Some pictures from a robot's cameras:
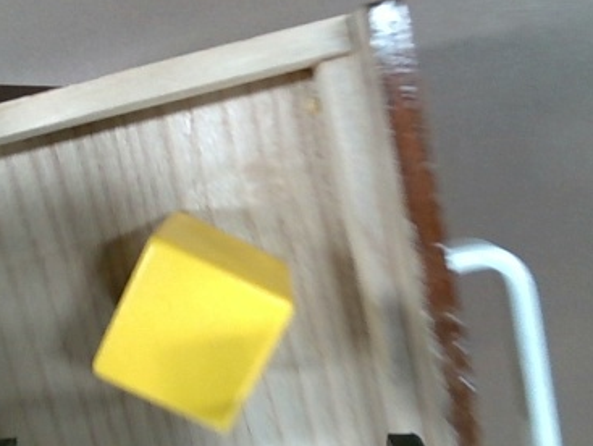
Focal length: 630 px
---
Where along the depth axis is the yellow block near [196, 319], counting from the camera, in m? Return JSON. {"answer_m": 0.174}
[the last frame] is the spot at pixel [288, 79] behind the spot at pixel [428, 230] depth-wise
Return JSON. {"answer": true}
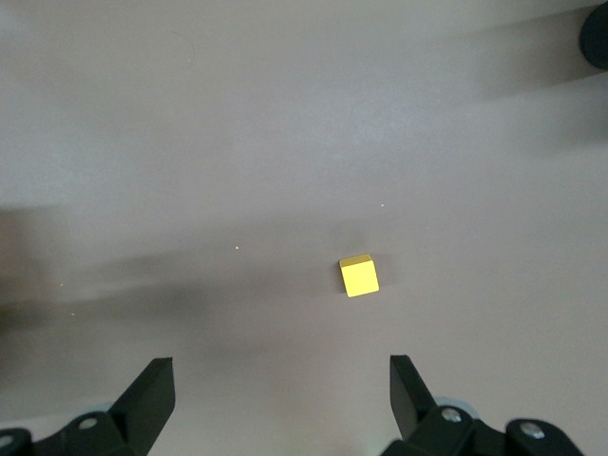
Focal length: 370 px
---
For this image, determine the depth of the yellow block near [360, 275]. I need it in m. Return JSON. {"answer_m": 0.557}
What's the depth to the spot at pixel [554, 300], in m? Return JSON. {"answer_m": 0.603}
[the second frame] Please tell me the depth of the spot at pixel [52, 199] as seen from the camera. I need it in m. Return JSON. {"answer_m": 0.599}
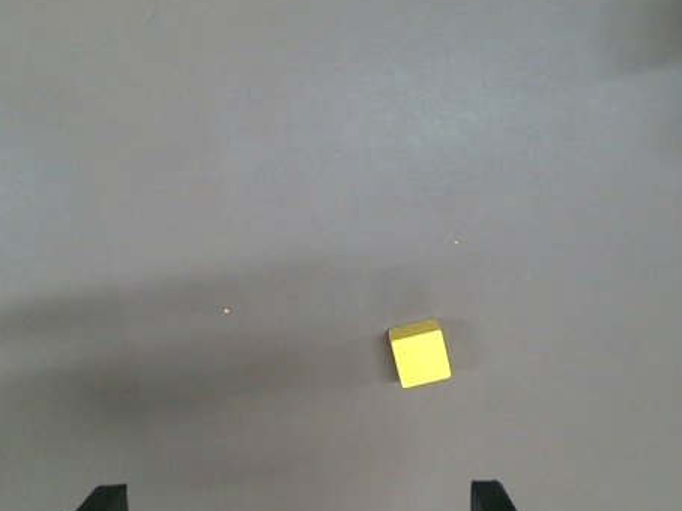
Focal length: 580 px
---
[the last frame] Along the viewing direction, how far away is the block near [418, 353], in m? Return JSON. {"answer_m": 0.554}
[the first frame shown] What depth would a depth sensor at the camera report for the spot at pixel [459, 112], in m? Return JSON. {"answer_m": 0.339}
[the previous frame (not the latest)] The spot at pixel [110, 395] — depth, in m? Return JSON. {"answer_m": 0.657}
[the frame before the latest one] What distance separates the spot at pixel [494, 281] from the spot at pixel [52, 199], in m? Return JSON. {"answer_m": 0.739}
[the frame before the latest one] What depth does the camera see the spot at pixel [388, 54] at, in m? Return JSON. {"answer_m": 0.546}
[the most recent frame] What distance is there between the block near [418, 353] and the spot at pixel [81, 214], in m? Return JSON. {"answer_m": 0.367}
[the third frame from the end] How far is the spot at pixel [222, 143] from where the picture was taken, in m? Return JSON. {"answer_m": 0.205}
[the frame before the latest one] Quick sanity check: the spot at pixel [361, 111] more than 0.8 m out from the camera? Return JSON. {"answer": false}
